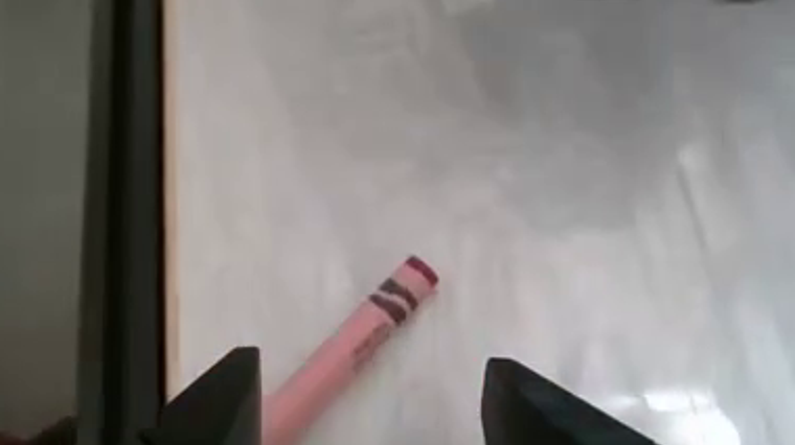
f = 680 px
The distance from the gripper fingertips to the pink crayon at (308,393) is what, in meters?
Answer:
About 0.054 meters straight-line.
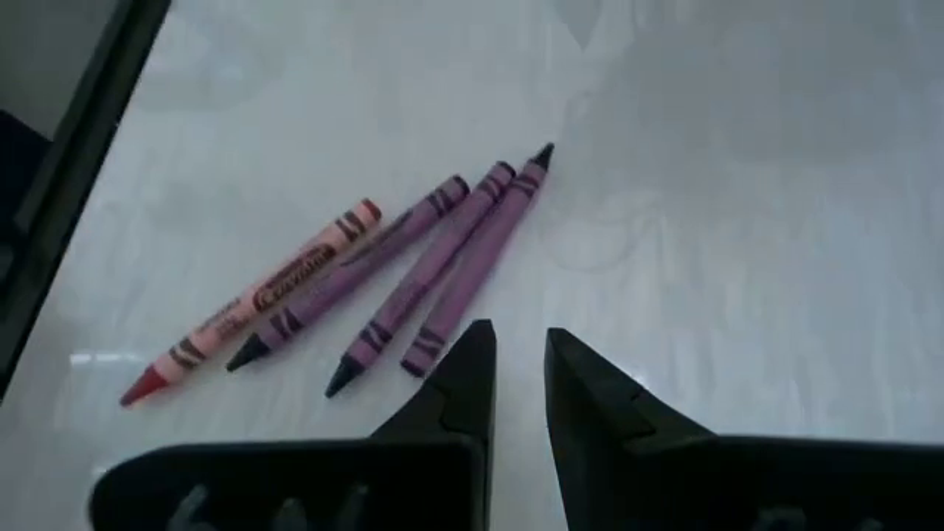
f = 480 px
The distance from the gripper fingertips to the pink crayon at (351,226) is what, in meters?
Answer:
About 0.087 meters straight-line.
